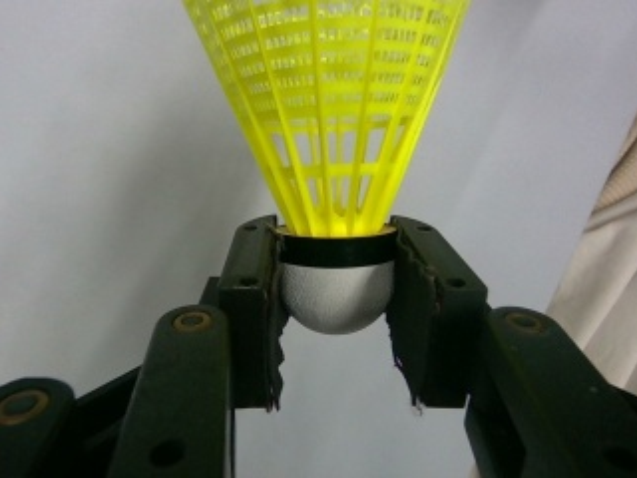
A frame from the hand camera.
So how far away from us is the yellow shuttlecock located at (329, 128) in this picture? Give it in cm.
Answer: Roughly 7.3 centimeters from the viewpoint.
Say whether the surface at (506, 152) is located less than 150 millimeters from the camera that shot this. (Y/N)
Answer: N.
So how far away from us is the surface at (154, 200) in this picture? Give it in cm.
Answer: Somewhere near 18.0 centimeters.
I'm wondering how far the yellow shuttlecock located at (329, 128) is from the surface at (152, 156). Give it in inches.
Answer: Just about 5.1 inches.
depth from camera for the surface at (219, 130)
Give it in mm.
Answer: 185 millimeters from the camera.
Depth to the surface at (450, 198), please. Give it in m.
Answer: I'd estimate 0.199 meters.
